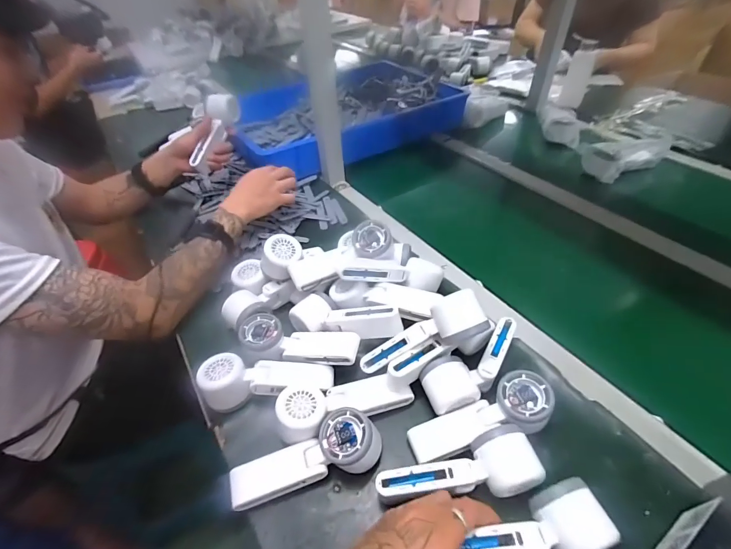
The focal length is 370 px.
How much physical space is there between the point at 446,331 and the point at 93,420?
77.6 cm

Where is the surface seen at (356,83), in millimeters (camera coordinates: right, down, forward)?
(-26, -528, 1019)

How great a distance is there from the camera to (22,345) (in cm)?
50.8

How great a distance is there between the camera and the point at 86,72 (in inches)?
50.90

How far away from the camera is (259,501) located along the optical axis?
1.242 ft

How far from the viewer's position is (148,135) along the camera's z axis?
1.094m

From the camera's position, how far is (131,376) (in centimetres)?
80.8

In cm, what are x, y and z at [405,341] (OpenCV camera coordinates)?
(4.9, 8.2, 45.3)

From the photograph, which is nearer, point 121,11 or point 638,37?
point 638,37

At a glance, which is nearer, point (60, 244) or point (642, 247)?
point (60, 244)

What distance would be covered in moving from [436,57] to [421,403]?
127.6 centimetres

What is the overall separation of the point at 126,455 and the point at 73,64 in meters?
1.312

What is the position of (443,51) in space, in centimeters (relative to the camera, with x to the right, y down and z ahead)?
(27.7, -79.8, 132.4)

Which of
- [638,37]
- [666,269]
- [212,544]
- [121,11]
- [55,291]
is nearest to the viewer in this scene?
[55,291]

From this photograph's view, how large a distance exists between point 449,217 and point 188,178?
635mm

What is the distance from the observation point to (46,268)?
1.415ft

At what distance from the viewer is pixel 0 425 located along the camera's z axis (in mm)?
538

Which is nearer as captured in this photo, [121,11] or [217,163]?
[217,163]

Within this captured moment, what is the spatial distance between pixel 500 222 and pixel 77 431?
101.3 cm

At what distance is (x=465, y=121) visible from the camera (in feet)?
3.277

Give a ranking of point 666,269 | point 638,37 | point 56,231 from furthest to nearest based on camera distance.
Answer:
point 638,37
point 666,269
point 56,231

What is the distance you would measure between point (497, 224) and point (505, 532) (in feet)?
2.223

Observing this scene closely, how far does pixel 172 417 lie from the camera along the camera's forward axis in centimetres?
90.5
